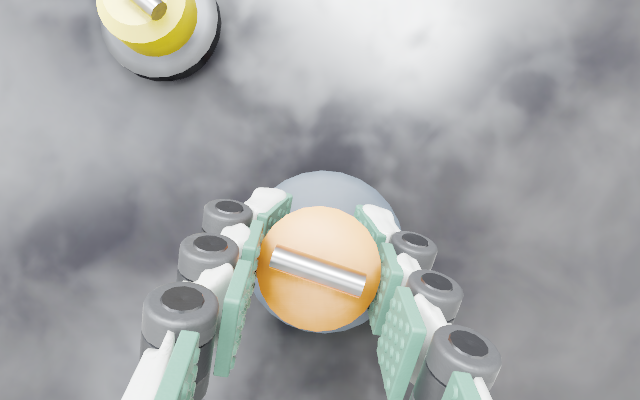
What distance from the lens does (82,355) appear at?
195 millimetres

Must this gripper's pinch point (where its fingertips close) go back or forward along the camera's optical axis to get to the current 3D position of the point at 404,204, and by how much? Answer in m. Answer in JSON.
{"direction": "forward", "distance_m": 0.044}

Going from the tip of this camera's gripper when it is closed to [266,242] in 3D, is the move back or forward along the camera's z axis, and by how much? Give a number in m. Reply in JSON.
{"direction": "back", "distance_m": 0.022}

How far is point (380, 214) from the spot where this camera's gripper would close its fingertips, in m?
0.025

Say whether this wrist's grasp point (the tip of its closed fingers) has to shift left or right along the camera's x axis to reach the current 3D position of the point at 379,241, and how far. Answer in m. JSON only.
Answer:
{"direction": "right", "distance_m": 0.020}

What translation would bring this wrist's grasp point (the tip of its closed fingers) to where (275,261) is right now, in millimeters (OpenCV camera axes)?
(-11, 1, -29)

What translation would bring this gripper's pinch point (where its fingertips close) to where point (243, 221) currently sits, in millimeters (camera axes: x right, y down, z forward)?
(-21, -9, -18)

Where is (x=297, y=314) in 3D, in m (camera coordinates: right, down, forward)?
(-0.006, 0.032, 0.123)

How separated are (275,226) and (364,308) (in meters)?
0.035

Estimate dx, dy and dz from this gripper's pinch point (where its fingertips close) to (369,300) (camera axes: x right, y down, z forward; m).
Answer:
(0.015, 0.013, -0.023)

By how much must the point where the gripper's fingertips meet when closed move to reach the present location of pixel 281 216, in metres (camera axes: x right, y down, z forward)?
(-0.012, -0.010, 0.002)

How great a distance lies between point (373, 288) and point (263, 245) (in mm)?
34

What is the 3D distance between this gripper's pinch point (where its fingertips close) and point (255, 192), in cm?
2.8

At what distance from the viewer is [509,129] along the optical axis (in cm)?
19.2

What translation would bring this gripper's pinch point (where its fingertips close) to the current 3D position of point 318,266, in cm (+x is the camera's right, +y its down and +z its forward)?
(0.1, 0.2, -3.0)

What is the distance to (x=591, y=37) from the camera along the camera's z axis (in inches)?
7.57

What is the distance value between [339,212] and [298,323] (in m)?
0.034

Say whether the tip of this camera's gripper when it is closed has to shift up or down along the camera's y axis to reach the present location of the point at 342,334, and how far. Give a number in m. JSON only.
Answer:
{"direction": "down", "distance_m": 0.043}

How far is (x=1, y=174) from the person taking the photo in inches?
7.82

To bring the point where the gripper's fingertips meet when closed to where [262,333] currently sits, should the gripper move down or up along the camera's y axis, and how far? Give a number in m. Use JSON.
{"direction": "down", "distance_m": 0.043}
